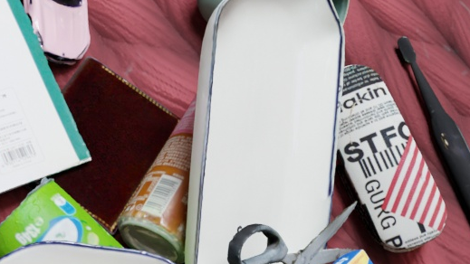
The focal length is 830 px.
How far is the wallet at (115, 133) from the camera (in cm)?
63.5
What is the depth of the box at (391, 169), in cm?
70.5
